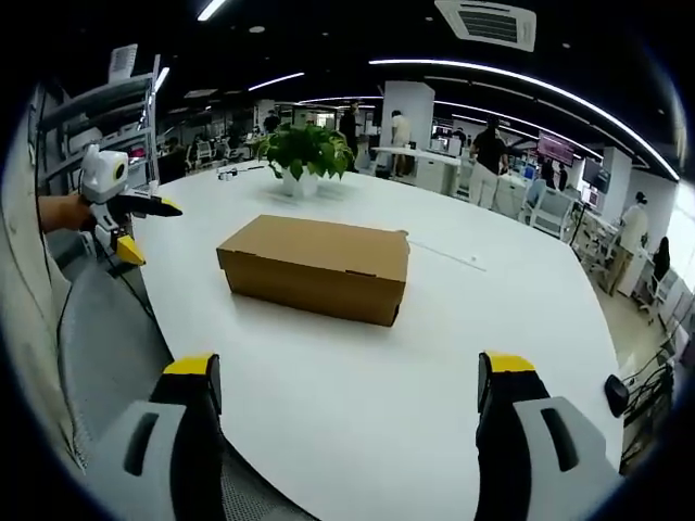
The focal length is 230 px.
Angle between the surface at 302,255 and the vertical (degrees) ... 90
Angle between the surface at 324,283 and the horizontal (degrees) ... 88
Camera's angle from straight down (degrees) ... 57
